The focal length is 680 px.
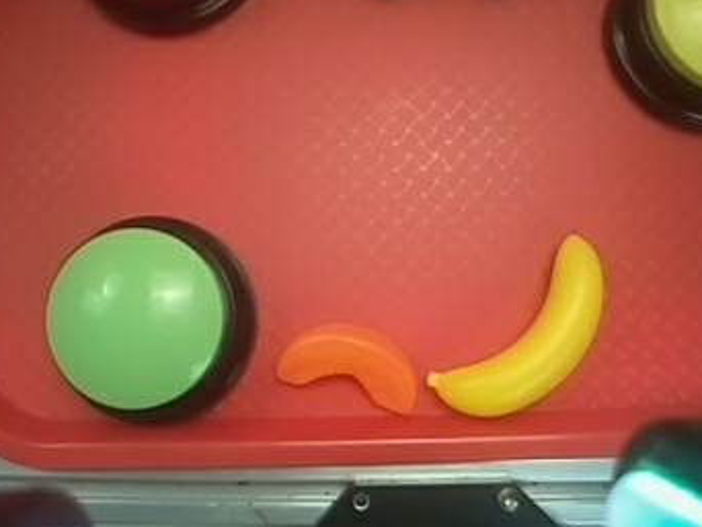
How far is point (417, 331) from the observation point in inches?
11.22

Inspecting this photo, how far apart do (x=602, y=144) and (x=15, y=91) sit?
26.0 cm

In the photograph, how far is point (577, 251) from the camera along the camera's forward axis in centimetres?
27.9

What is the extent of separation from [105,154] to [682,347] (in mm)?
263

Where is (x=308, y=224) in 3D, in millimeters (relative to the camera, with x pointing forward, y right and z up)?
(291, -18, 17)

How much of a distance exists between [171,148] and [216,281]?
7.0cm

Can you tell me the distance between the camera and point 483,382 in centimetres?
27.2

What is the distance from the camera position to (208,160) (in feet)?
0.96

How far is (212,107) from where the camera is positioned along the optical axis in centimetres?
29.7

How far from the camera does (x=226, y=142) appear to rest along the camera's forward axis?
0.968 feet

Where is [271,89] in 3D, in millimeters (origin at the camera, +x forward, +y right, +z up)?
(297, -34, 76)

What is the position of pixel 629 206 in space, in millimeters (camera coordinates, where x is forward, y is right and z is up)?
(292, 121, 25)

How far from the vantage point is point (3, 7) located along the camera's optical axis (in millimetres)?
304

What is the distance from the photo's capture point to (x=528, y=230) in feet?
0.95

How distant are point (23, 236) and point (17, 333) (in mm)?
41

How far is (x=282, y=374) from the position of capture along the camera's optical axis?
28.0 centimetres

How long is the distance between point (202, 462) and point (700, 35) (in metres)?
0.27

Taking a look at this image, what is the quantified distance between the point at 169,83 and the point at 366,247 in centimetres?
11.2
